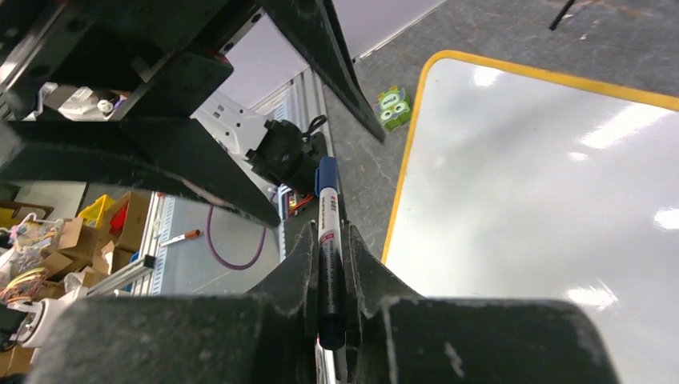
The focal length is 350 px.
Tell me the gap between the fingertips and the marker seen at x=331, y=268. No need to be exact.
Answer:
5 centimeters
